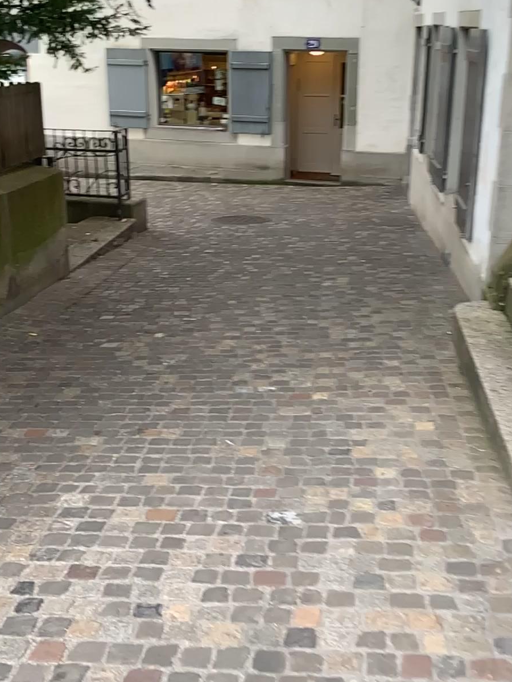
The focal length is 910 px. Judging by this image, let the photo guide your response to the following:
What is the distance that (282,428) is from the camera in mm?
4163

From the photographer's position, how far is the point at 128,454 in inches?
155

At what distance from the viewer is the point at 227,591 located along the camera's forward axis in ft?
9.36

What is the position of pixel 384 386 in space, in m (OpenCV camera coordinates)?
(0.66, 0.23, 4.68)

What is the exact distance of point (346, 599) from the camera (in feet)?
9.15

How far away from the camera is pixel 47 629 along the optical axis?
8.80 ft

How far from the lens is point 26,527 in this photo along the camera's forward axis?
3.31m

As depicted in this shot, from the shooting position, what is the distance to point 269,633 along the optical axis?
2.63m

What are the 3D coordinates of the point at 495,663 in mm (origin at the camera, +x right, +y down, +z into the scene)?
(642, 863, 2452)

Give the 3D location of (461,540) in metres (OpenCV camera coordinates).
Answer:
(0.70, 0.68, 3.10)

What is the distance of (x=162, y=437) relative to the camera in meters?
4.11

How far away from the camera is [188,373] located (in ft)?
16.4
